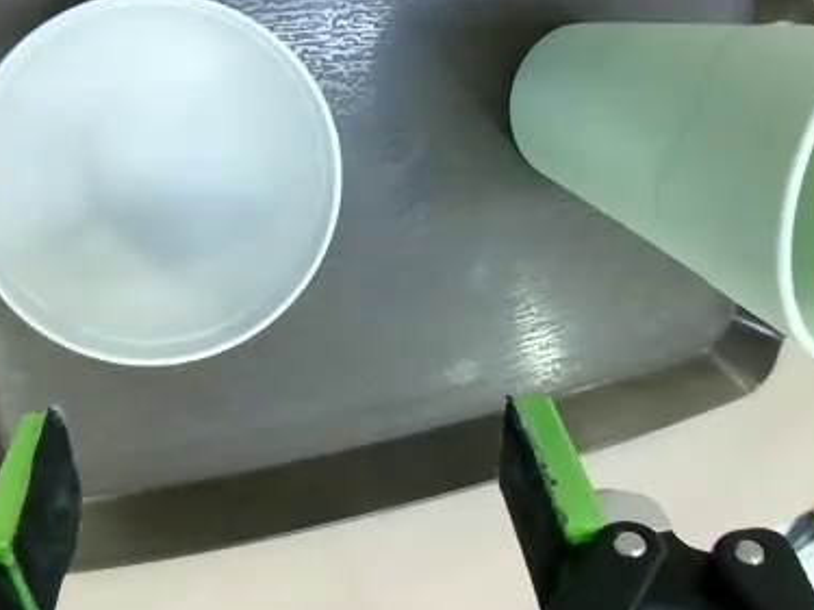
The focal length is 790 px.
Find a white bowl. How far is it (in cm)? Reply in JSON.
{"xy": [146, 174], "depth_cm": 27.2}
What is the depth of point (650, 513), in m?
0.104
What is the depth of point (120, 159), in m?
0.269
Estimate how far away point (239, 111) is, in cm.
27.4
